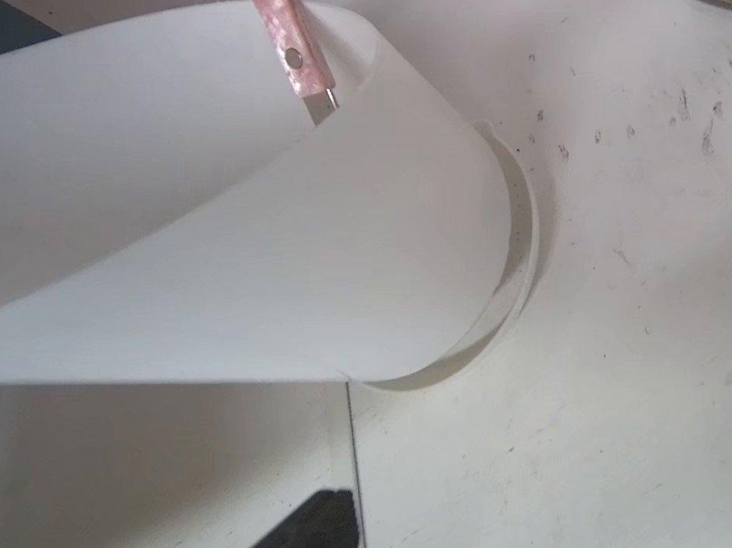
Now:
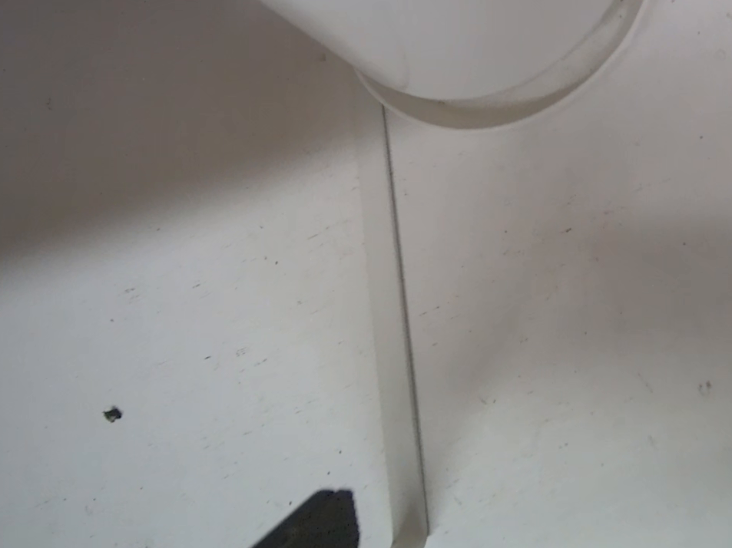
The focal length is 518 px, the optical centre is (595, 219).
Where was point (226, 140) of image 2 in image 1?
[248, 401]
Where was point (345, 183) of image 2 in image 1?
[339, 428]
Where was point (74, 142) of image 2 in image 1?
[134, 416]
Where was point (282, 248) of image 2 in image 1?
[293, 492]
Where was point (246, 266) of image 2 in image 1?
[266, 512]
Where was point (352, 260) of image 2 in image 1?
hidden
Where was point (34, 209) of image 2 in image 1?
[104, 480]
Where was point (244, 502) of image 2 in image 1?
out of view
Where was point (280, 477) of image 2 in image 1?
out of view
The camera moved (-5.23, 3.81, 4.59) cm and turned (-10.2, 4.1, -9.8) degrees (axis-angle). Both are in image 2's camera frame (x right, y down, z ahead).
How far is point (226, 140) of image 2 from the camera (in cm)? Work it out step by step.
Same point in image 1: (248, 401)
Lens distortion: small, but non-square pixels can throw off triangulation
Estimated depth ~ 21.4 cm
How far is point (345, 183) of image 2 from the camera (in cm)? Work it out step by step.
Same point in image 1: (339, 428)
Lens distortion: small, but non-square pixels can throw off triangulation
Estimated depth ~ 19.8 cm
